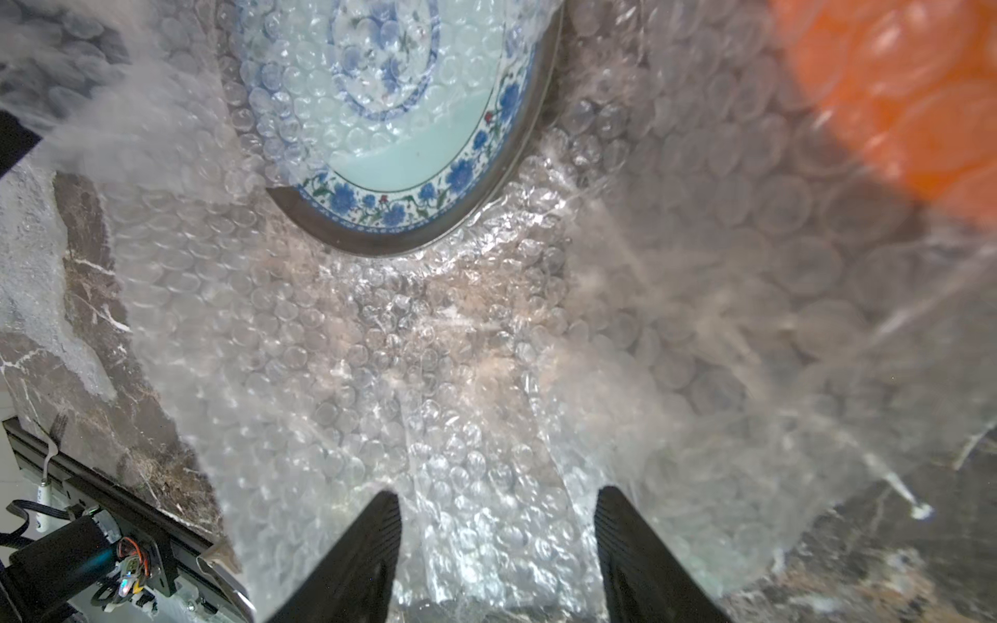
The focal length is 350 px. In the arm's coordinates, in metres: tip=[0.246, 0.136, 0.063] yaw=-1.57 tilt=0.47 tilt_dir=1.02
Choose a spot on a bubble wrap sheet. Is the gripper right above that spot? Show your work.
Bubble wrap sheet: at (704, 325)
Where the gripper would land: (552, 410)
Error right in the image ≈ 0.050 m
Error up in the image ≈ 0.039 m
Image right, in the arm's axes = (cos(yaw), sin(yaw)) = (cos(-1.57), sin(-1.57)) = (0.001, -1.000)
Image up, in the arm's axes = (-sin(yaw), cos(yaw)) = (1.000, 0.001)
Move = error right × image right + error up × image up = 0.050 × (0.001, -1.000) + 0.039 × (1.000, 0.001) = (0.039, -0.050) m
New position = tip + move = (0.246, 0.136) + (0.039, -0.050) = (0.285, 0.086) m
Length of the move = √(0.039² + (-0.050)²) = 0.063 m
Lined up (within 0.02 m)? 0.063 ≥ 0.02, so no
